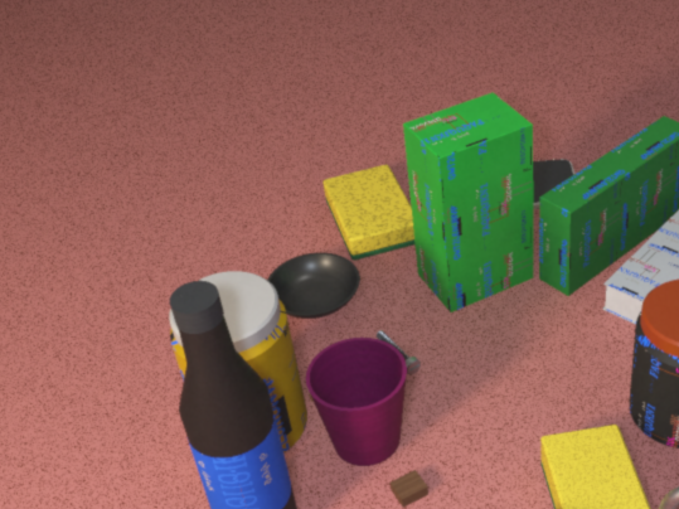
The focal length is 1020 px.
Tell me the distance from the viewpoint to the block at (x=408, y=488). (in cm) A rough figure will do. Answer in JSON. -> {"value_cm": 77}
Measured from the camera, is the bowl at (x=315, y=284) farther than the spot at (x=271, y=480)? Answer in JSON. -> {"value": true}
How far apart are the spot at (x=271, y=480) and the block at (x=408, y=488) in real space, point to point (cm)? A rough figure will do. Answer in JSON. -> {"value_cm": 12}
